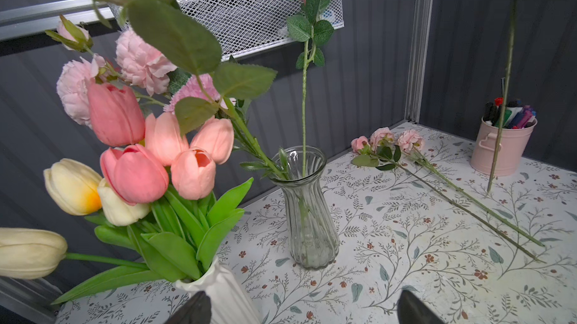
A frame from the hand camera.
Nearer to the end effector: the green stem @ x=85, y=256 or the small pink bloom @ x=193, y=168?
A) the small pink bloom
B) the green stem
A
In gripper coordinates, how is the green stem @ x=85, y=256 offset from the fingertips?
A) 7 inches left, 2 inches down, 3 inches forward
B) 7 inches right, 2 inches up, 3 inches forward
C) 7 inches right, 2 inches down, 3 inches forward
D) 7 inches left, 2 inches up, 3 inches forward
A
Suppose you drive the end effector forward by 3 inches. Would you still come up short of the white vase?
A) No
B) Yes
B
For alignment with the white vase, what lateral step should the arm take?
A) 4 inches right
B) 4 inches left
B
